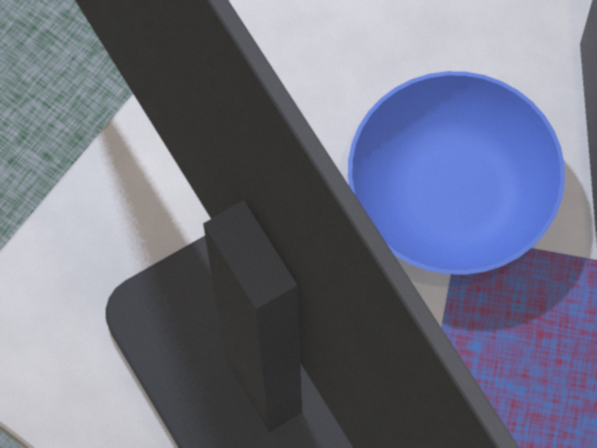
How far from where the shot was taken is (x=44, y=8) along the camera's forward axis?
216.6 cm

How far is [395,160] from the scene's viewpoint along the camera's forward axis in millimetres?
1391

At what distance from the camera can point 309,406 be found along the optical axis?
52.46 inches

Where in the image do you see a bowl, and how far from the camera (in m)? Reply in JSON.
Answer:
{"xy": [457, 172], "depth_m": 1.391}

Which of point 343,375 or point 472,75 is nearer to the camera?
point 343,375

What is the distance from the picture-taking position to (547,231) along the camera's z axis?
1.383m

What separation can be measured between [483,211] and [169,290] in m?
0.216

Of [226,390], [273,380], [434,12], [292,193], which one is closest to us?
[292,193]

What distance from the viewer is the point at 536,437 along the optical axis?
133.4cm

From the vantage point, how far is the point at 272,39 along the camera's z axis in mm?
1431

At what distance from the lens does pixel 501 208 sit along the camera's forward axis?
1.382 metres

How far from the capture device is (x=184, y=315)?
4.442 ft

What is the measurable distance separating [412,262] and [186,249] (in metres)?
0.152

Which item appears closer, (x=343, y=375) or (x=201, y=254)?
(x=343, y=375)

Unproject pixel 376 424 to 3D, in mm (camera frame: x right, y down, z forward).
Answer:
(41, 105, 1087)

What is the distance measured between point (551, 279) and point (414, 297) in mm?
528

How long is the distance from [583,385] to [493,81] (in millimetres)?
209

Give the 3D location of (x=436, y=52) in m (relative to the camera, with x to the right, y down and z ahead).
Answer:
(0.095, -0.118, 1.427)
